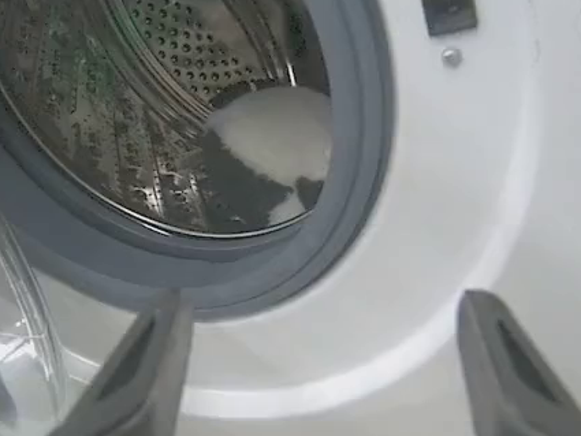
Quick one: depth of the surface at (268,29) in cm?
75.1 centimetres
Quick one: depth of the surface at (216,327) in cm?
46.8 centimetres
Quick one: depth of the surface at (265,67) in cm?
77.1 centimetres
Quick one: depth of the surface at (395,66) in cm?
32.6 centimetres
